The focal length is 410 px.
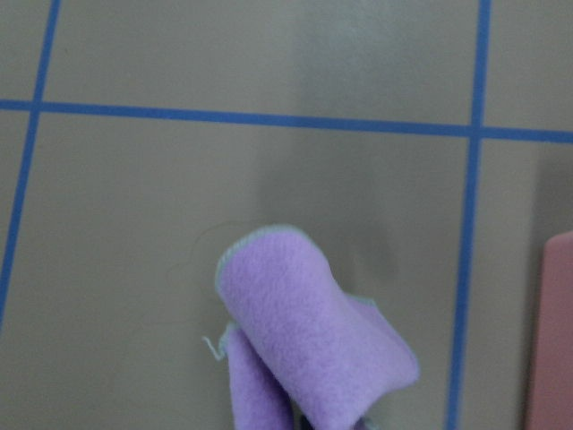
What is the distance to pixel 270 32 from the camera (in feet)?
1.240

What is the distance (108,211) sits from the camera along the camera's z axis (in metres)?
0.379

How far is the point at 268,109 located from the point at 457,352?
259mm

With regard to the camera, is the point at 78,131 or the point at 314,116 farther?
the point at 78,131

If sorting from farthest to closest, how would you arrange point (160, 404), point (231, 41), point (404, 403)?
point (231, 41) → point (160, 404) → point (404, 403)

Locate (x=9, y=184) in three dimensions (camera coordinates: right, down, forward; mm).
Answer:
(-265, -27, 393)

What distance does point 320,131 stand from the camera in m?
0.363

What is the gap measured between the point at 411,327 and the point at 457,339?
38 mm

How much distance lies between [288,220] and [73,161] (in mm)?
211

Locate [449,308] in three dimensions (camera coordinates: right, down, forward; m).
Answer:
(0.132, 0.077, 0.337)

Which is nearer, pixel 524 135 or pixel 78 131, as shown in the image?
pixel 524 135

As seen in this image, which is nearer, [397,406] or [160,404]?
[397,406]

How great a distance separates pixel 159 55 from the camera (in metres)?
0.389

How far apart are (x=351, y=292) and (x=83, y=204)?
255mm

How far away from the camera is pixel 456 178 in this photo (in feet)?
1.136

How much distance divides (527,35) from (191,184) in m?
0.318

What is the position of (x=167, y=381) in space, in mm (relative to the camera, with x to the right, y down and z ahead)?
(-104, 145, 358)

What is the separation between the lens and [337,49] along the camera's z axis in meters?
0.369

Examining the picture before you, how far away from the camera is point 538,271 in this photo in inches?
13.08

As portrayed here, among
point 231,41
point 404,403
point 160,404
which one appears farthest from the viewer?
point 231,41

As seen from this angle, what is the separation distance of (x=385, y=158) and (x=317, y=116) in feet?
0.230

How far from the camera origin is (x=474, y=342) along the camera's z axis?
1.091 feet

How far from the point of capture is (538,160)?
1.116 feet
